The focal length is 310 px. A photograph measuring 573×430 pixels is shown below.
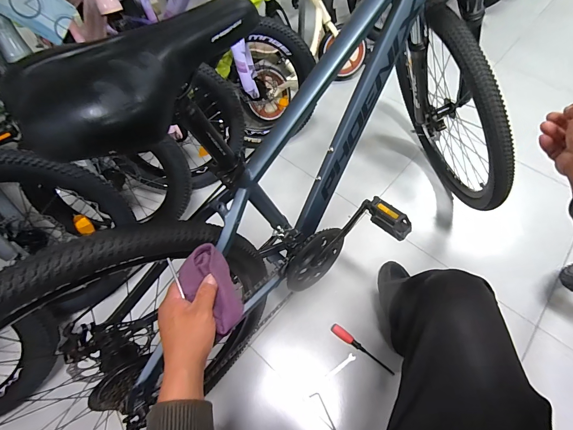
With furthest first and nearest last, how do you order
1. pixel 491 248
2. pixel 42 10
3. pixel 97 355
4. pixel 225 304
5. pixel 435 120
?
pixel 491 248 > pixel 435 120 > pixel 42 10 > pixel 97 355 > pixel 225 304

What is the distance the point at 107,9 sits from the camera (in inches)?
29.15

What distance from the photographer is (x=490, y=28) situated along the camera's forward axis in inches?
66.66

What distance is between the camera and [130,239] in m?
0.383

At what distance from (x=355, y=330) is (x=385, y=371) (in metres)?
0.129

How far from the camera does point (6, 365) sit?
805 mm

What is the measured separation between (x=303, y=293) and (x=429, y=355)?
0.491 metres

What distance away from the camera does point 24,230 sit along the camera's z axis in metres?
0.743

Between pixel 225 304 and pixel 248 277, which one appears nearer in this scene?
pixel 225 304

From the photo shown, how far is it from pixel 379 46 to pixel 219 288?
0.487 m

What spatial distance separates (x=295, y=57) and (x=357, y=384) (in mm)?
1005

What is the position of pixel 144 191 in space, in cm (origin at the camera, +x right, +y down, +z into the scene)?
(-47.9, -7.9, 103.7)

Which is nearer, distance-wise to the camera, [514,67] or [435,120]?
[435,120]

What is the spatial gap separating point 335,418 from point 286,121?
740 mm

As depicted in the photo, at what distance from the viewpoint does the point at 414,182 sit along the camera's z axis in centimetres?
117.7

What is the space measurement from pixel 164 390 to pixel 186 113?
1.062 feet

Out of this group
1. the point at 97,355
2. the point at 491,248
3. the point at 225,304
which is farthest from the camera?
the point at 491,248

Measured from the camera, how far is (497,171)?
28.54 inches

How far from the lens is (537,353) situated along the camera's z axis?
904 mm

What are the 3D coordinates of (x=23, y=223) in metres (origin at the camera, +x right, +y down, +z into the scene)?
(-0.624, 0.021, 0.730)

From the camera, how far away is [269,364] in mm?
839

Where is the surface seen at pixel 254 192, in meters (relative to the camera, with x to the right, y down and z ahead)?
(-0.053, -0.037, 0.508)
